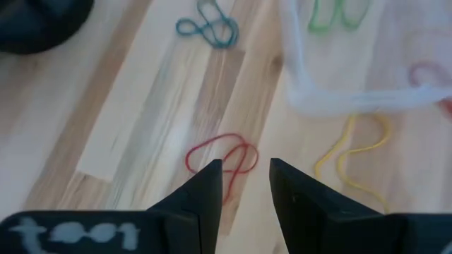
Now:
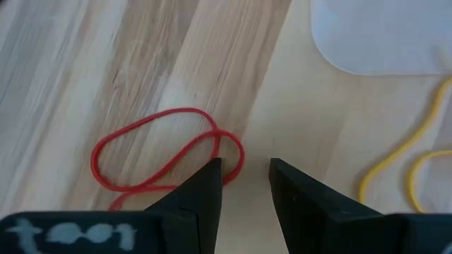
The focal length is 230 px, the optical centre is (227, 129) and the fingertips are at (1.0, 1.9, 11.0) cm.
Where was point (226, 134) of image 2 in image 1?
[250, 145]
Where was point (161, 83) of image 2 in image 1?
[218, 122]
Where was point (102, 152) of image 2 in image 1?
[190, 156]
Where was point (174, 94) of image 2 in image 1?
[224, 127]
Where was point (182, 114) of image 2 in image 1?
[228, 136]
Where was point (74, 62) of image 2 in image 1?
[174, 117]
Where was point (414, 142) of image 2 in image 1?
[339, 146]
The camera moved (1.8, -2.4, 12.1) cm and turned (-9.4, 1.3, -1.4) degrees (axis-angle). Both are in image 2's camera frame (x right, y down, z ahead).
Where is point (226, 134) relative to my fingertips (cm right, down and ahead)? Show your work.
In image 1: (250, 145)
Lens distortion: small
Without the rotation = (250, 145) rotated by (9.4, -1.3, 1.4) degrees = (245, 108)
Shift in y = 108 − 134 = -26 px
Pixels from centre = 108 − 129 = -21 px
Depth = (focal length × move down − pixels from centre × move ahead) / shift = (230 × (-2.4) − (-21) × 12.1) / (-26) = (-552 − (-254.1)) / (-26) = -297.9 / (-26) = 11.5 cm
Right of the camera = (x − centre x) × depth / focal length = (226 − 227) × 11.5 / 230 = -0.1 cm
Down from the camera = (y − centre y) × depth / focal length = (134 − 129) × 11.5 / 230 = 0.2 cm
From the fingertips = (right, down, depth) − fingertips = (-0.1, 0.2, 11.5) − (1.0, 1.9, 11.0) = (-1.1, -1.7, 0.5) cm
Would the fingertips close on that exact spot? maybe
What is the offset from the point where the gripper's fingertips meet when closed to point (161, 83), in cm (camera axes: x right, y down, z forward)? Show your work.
In image 1: (218, 122)
Lens distortion: small
Without the rotation = (218, 122) rotated by (9.4, -1.3, 1.4) degrees = (213, 83)
Shift in x = 213 − 161 = 52 px
Pixels from centre = 213 − 227 = -14 px
Depth = (focal length × move right − pixels from centre × move ahead) / shift = (230 × 1.8 − (-14) × 12.1) / 52 = (414 − (-169.4)) / 52 = 583.4 / 52 = 11.2 cm
Right of the camera = (x − centre x) × depth / focal length = (161 − 227) × 11.2 / 230 = -3.2 cm
Down from the camera = (y − centre y) × depth / focal length = (83 − 129) × 11.2 / 230 = -2.2 cm
From the fingertips = (right, down, depth) − fingertips = (-3.2, -2.2, 11.2) − (1.0, 1.9, 11.0) = (-4.2, -4.1, 0.2) cm
Would the fingertips close on that exact spot? no
